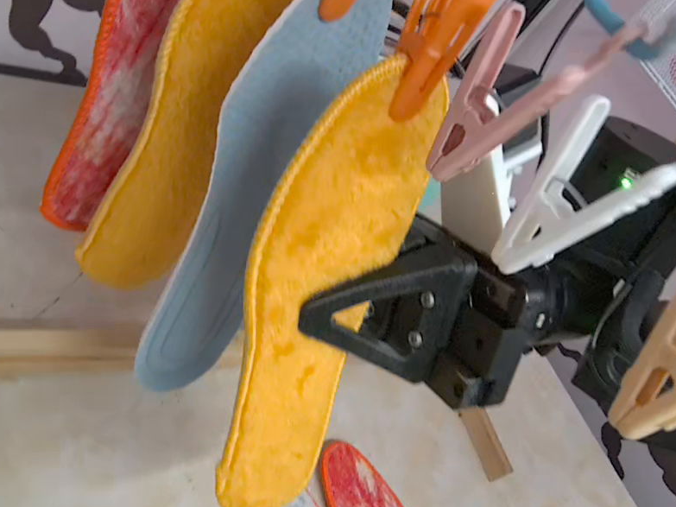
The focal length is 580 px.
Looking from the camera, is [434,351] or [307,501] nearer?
[434,351]

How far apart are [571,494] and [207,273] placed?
54.7cm

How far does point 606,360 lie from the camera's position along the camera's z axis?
1.070ft

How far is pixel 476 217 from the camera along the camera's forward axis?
0.946 ft

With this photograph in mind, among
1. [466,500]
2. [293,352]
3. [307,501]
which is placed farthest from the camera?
[466,500]

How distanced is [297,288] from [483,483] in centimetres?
41.0

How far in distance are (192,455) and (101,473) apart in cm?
6.8

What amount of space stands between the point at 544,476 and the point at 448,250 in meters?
0.46

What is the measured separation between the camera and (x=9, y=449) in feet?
1.09

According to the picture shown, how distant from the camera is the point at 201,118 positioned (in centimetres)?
27.8

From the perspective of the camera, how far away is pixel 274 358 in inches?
10.56

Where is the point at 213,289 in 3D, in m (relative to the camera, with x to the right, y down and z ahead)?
(-0.066, 0.018, 0.301)

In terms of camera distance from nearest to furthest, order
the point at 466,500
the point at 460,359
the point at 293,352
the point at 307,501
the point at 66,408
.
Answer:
the point at 293,352 → the point at 460,359 → the point at 66,408 → the point at 307,501 → the point at 466,500

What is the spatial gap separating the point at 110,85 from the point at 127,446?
229 millimetres

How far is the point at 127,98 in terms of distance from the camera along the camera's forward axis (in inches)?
11.03

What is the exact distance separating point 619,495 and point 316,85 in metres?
0.66

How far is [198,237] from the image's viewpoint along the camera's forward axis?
0.904 ft

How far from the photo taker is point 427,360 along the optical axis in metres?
0.30

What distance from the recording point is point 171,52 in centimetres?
25.6

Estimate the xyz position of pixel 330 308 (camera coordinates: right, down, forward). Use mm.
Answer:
(-4, 25, 267)

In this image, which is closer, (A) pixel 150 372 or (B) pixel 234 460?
(B) pixel 234 460

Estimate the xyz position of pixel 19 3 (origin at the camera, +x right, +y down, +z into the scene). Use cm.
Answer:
(-29.0, -21.0, 51.7)
